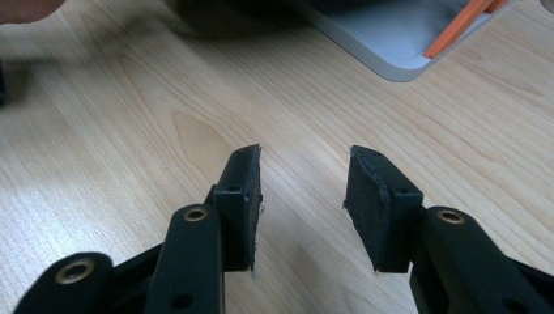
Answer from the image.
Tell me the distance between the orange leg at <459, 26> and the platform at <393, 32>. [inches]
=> 1.7 inches
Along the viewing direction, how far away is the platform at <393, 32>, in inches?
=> 8.5 inches
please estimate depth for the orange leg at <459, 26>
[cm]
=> 19.0 centimetres
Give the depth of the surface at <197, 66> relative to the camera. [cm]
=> 18.5 centimetres
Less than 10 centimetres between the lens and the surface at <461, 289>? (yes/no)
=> Yes
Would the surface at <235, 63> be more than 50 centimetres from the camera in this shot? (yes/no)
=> No
